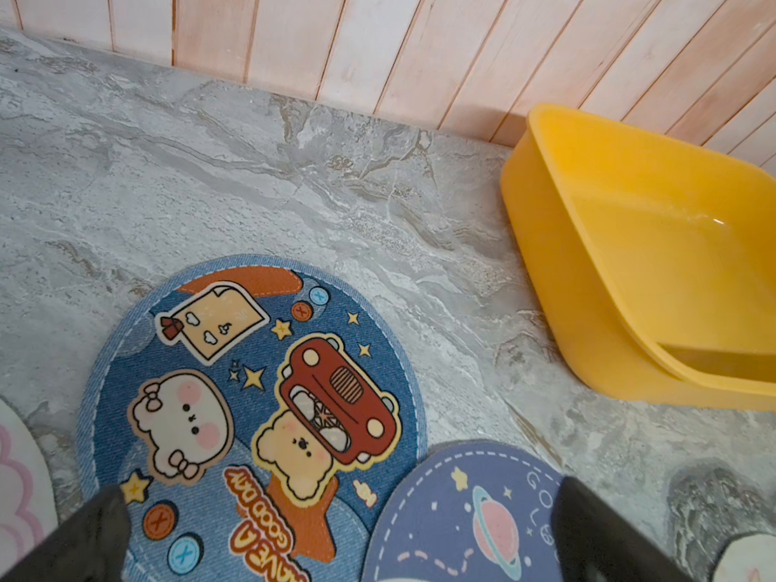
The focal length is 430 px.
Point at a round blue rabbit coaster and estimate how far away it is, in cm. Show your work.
Pixel: (251, 409)
Edges: (94, 367), (381, 507)
Span in pixels = √((381 − 94)² + (507 − 367)²) = 319 px
Physical span ≈ 16.0 cm
Depth = focal length × physical span / span in pixels = 430 × 16.0 / 319 = 21.6 cm
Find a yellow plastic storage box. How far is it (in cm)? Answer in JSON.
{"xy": [692, 277], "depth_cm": 41.9}
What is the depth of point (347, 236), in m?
0.318
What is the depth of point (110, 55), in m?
0.345
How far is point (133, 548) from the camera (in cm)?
18.0
